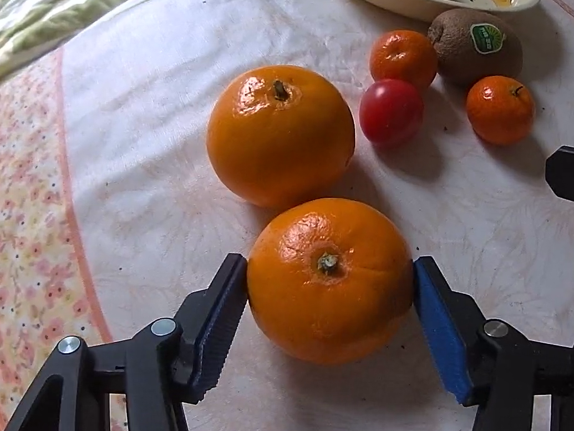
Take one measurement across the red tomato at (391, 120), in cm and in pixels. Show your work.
Actual size ≈ 3.3 cm
Opposite edges: (391, 79), (391, 148)
Apparent size = 148 - 79 = 69 px
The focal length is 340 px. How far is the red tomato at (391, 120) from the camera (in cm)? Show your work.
Distance = focal length × actual size / apparent size = 340 × 3.3 / 69 = 16.3 cm
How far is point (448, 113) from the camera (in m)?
0.183
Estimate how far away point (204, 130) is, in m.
0.170
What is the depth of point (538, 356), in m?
0.066
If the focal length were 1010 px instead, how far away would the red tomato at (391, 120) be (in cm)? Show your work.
Distance = focal length × actual size / apparent size = 1010 × 3.3 / 69 = 48.3 cm
